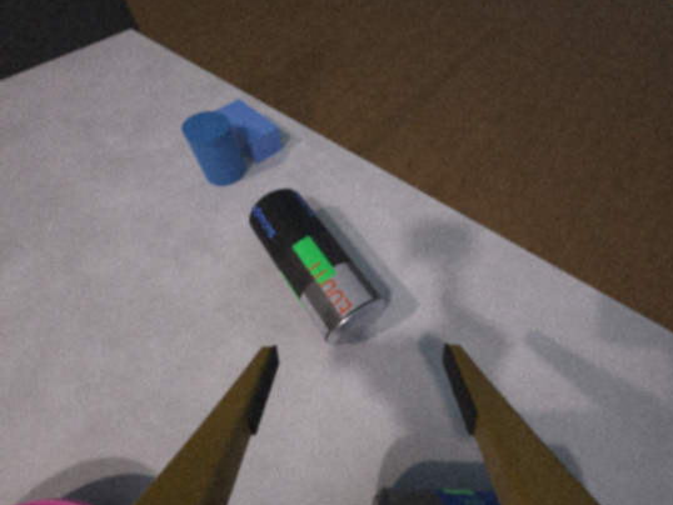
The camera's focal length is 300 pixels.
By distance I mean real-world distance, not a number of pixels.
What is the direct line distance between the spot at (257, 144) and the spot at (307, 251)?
167 mm
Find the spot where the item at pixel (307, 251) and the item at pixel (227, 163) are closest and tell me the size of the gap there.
76 mm
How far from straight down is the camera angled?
32°
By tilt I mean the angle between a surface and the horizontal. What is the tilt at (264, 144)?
89°
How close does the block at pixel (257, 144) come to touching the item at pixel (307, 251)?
89 mm
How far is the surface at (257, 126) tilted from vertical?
90°
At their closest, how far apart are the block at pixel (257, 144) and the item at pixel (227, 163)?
10 mm
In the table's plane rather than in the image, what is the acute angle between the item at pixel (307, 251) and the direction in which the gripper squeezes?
55°
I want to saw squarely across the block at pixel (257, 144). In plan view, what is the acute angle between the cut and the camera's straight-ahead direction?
45°
